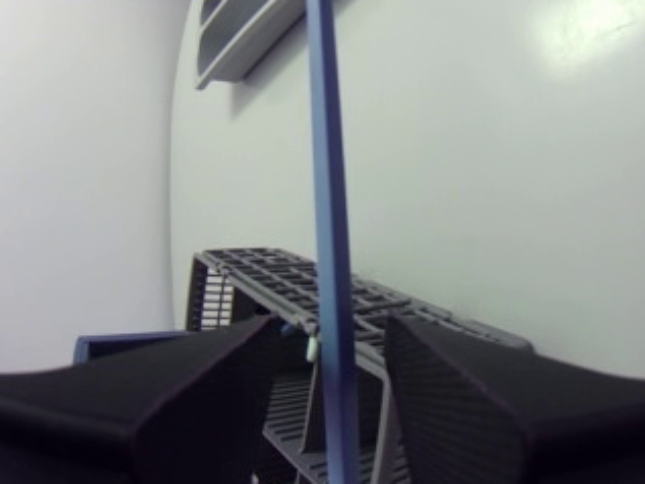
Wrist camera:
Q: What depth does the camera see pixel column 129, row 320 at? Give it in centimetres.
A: around 71.4 cm
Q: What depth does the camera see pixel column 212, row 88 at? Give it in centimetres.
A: around 65.9 cm
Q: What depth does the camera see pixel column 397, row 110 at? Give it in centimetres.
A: around 33.6 cm
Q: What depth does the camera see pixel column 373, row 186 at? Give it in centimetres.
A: around 35.6 cm
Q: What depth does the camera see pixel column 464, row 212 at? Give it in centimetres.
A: around 28.3 cm
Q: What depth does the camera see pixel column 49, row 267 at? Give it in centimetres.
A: around 65.4 cm
